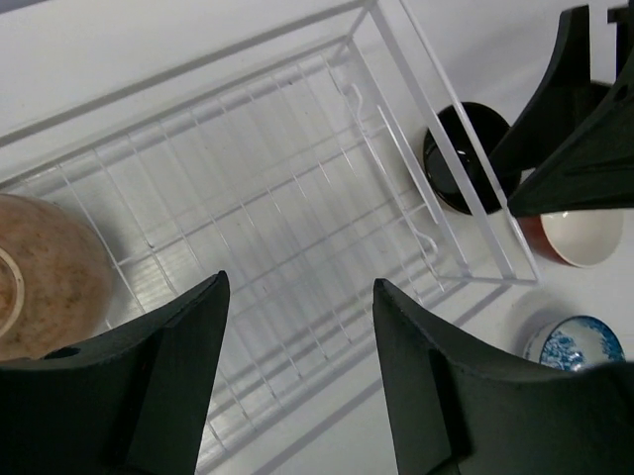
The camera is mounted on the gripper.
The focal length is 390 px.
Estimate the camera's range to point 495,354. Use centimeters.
I'd say 8 cm.
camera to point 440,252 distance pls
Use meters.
The camera is 0.42 m from point 440,252.
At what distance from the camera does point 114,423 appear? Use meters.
Point 114,423 sits about 0.07 m away.
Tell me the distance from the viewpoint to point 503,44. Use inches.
Roughly 18 in from the viewpoint.
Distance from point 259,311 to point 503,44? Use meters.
~0.43 m
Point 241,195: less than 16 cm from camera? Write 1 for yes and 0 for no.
0
